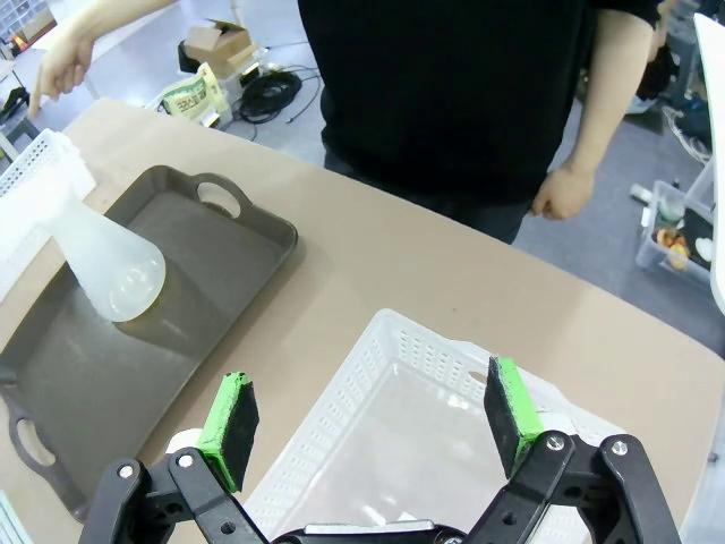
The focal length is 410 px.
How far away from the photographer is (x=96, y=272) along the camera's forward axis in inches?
13.74

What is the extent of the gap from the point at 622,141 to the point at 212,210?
190.5cm

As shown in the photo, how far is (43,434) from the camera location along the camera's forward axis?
1.172 ft

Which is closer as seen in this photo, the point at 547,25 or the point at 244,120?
the point at 547,25

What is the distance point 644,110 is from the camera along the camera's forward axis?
5.197ft

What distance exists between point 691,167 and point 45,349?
2364 mm

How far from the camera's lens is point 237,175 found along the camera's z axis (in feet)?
1.686

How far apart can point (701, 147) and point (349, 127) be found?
205.4 cm

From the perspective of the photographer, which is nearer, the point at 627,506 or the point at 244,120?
the point at 627,506

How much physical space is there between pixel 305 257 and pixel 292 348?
0.101 m

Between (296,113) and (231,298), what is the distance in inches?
68.12

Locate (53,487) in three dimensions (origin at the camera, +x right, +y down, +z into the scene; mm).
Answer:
(-325, 215, 303)

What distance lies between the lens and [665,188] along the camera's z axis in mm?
1243

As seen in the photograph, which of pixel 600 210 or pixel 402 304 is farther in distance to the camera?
pixel 600 210

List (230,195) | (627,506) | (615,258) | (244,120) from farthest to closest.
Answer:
(244,120) > (615,258) > (230,195) > (627,506)

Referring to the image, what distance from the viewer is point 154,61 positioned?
2.569m

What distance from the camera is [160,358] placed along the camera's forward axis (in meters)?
0.390

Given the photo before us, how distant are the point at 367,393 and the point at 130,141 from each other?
0.587 metres

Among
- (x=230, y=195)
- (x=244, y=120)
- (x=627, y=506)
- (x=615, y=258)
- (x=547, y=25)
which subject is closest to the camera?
(x=627, y=506)

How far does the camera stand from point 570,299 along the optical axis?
370 millimetres

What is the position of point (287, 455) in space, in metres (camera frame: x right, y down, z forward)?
(-0.053, 0.120, 0.266)

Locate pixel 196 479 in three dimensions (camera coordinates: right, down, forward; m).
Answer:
(-0.040, 0.047, 0.085)

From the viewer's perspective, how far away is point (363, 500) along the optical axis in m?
0.308
